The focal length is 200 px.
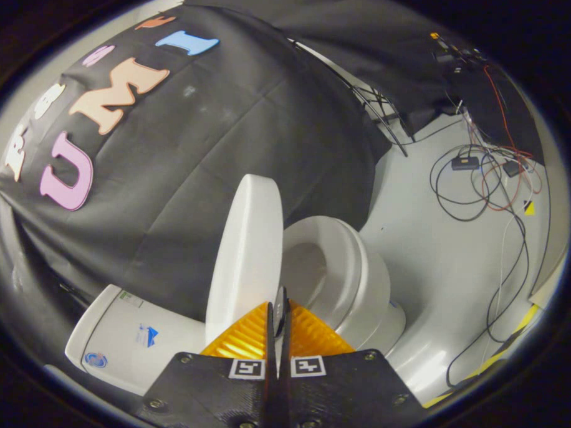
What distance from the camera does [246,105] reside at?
0.60 meters

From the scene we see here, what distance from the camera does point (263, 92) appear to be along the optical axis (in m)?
0.60

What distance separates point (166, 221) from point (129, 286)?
0.38 meters

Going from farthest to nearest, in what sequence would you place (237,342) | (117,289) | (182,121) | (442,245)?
(182,121) → (442,245) → (117,289) → (237,342)

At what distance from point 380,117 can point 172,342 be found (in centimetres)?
127.6

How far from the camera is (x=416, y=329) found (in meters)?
0.37

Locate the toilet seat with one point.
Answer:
(338, 268)

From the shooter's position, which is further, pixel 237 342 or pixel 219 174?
pixel 219 174

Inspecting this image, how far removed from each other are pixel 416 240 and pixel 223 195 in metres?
0.65

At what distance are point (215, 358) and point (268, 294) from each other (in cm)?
7.6

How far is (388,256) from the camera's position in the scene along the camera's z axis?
614 mm

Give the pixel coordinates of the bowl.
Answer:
(305, 271)

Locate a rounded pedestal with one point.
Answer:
[384, 321]

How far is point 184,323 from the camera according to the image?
0.39 metres

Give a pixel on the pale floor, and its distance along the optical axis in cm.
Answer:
[434, 255], 47.8 cm

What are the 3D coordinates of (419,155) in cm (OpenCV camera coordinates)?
(63.1, -32.6, 77.4)

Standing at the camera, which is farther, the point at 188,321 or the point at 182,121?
the point at 182,121

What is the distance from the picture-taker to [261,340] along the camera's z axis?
3.45 inches

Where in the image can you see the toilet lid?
(245, 255)

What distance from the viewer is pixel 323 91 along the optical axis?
26.89 inches

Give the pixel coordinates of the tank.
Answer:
[123, 343]

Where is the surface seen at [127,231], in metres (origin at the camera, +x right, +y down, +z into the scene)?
(-0.565, 0.061, 0.571)

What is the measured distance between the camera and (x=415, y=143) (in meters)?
0.84
